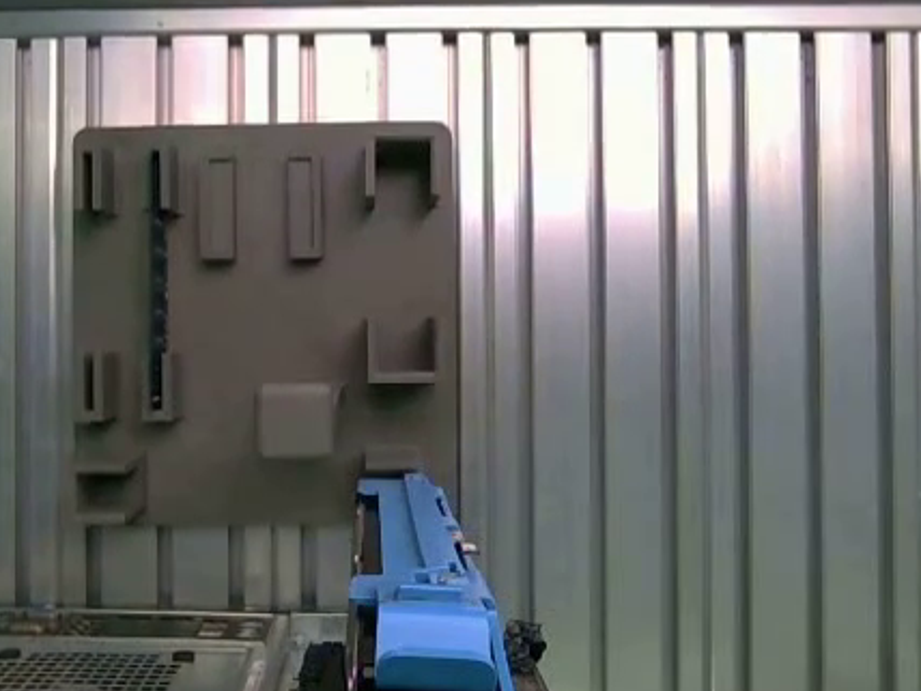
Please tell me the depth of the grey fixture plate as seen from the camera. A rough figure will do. Approximately 46 centimetres
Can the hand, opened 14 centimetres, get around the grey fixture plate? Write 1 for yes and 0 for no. 0
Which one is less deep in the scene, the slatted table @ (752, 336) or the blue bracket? The blue bracket
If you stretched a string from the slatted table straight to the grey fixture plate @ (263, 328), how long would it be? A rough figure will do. Approximately 27 centimetres
